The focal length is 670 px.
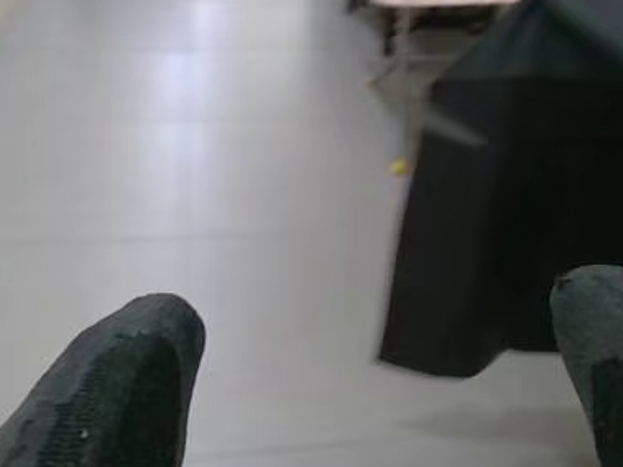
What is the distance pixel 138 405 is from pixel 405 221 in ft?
2.044

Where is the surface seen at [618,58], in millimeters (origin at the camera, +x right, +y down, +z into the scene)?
(200, -114, 425)

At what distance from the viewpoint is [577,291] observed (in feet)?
0.302

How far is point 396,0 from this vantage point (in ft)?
3.597

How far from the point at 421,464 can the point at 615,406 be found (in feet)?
2.853

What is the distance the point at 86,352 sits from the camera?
7.9 cm

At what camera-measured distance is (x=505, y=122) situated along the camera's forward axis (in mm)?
553

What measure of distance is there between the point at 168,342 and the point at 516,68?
0.494 meters

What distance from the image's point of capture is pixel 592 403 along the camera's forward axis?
0.085 m

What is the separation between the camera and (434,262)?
686mm

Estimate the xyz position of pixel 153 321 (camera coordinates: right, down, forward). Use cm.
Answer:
(-2.1, 1.2, 9.0)

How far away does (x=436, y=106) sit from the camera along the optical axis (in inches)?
23.76

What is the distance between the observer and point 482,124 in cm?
56.3

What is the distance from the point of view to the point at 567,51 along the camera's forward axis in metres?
0.487

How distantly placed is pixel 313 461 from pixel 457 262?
38.1 cm

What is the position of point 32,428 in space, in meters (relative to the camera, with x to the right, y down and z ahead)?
(-0.028, 0.019, 0.068)

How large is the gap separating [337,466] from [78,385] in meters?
0.867
